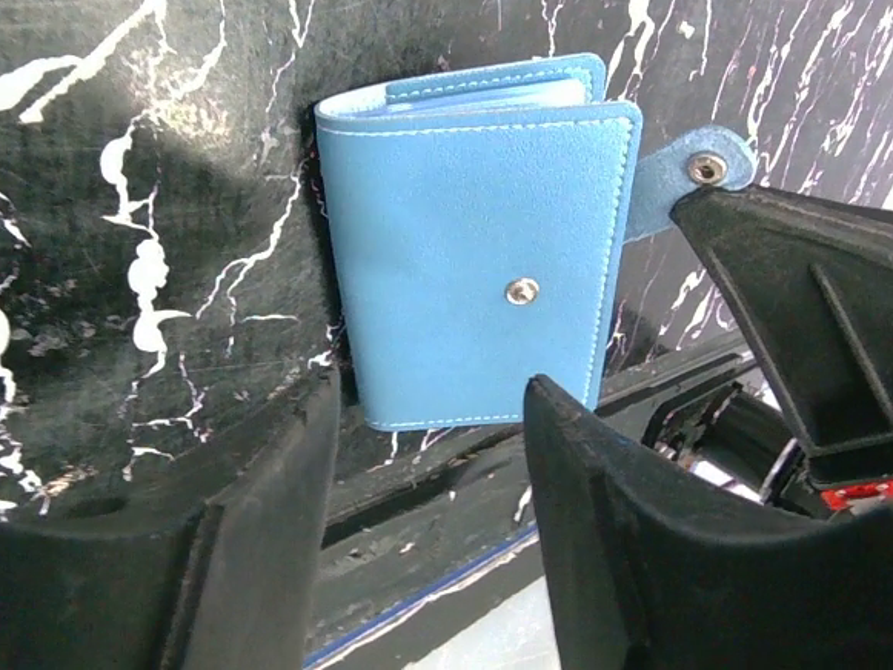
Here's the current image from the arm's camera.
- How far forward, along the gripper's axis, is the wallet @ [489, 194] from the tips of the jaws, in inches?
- 1.7 in
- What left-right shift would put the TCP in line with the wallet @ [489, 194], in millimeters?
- Right 15 mm
